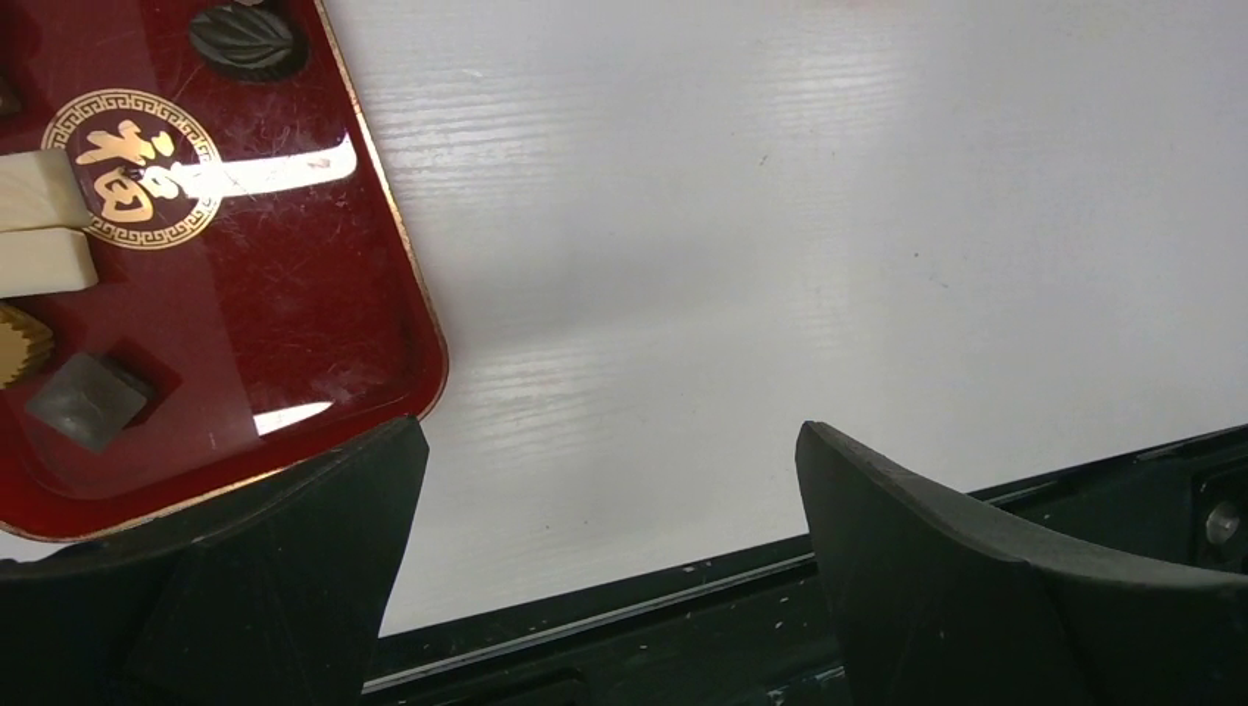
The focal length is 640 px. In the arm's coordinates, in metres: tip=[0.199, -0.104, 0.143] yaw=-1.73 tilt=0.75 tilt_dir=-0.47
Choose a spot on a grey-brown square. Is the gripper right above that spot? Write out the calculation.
Grey-brown square: pixel (87, 397)
Where the gripper would land: (540, 342)
Gap right in the image: about -0.161 m
Gap up in the image: about -0.009 m
Image right, in the arm's axes = (cos(yaw), sin(yaw)) = (cos(-1.73), sin(-1.73)) = (-0.159, -0.987)
Image up, in the arm's axes = (-sin(yaw), cos(yaw)) = (0.987, -0.159)
Move = gap right * image right + gap up * image up = -0.161 * (-0.159, -0.987) + (-0.009) * (0.987, -0.159) = (0.017, 0.160) m
Target = tip + move = (0.199, -0.104) + (0.017, 0.160) = (0.216, 0.056) m
Length of the move = sqrt(0.017^2 + 0.160^2) = 0.161 m
Lined up (within 0.02 m)? 0.161 >= 0.02, so no
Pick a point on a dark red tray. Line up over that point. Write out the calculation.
Dark red tray: pixel (296, 296)
Where the gripper would land: (540, 342)
Gap right in the image: about -0.096 m
Gap up in the image: about 0.023 m
Image right, in the arm's axes = (cos(yaw), sin(yaw)) = (cos(-1.73), sin(-1.73)) = (-0.159, -0.987)
Image up, in the arm's axes = (-sin(yaw), cos(yaw)) = (0.987, -0.159)
Move = gap right * image right + gap up * image up = -0.096 * (-0.159, -0.987) + 0.023 * (0.987, -0.159) = (0.038, 0.091) m
Target = tip + move = (0.199, -0.104) + (0.038, 0.091) = (0.237, -0.013) m
Length of the move = sqrt(0.038^2 + 0.091^2) = 0.099 m
Lined up to begin with (within 0.02 m)? 0.099 >= 0.02, so no
